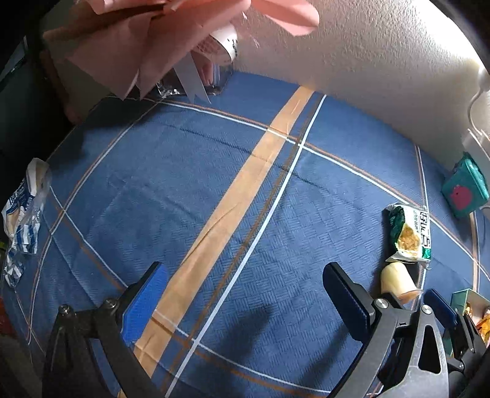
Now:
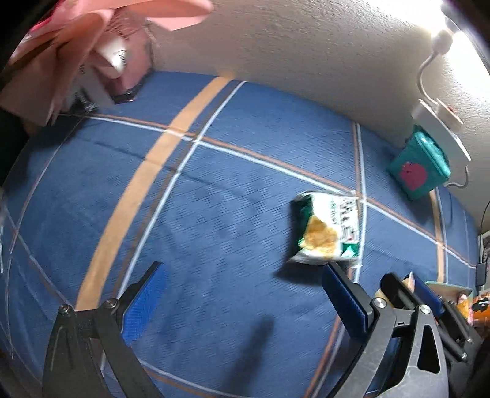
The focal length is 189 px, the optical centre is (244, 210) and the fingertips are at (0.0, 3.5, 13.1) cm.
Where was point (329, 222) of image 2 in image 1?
[414, 230]
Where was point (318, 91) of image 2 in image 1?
[388, 112]
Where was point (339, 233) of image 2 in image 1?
[420, 239]
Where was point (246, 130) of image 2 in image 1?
[340, 142]
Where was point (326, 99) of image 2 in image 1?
[394, 121]
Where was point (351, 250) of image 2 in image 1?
[427, 254]
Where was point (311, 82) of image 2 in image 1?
[383, 104]
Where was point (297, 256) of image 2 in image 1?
[394, 256]
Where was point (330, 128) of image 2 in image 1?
[399, 148]
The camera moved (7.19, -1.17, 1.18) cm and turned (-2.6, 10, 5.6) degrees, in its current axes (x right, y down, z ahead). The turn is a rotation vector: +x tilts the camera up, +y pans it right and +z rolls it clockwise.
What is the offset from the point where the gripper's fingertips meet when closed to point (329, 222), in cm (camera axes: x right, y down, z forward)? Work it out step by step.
Match in image 1: (414, 230)
Lens distortion: too large to triangulate
Estimated depth: about 13.8 cm
Right of the camera: about 6.7 cm
Down from the camera: about 1.0 cm
Offset = (right, down, depth) - fingertips = (6.7, 1.0, 13.8) - (0.0, 3.5, 13.1) = (6.7, -2.5, 0.7) cm
Would closing now pinch that exact spot? no
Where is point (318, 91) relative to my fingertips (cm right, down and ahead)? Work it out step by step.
Match in image 1: (388, 112)
Lens distortion: too large to triangulate
Estimated depth: about 23.3 cm
Right of the camera: about 11.5 cm
Down from the camera: about -18.4 cm
Offset = (right, down, depth) - fingertips = (11.5, -18.4, 23.3) - (0.0, 3.5, 13.1) = (11.5, -21.9, 10.2) cm
Would closing now pinch that exact spot? no
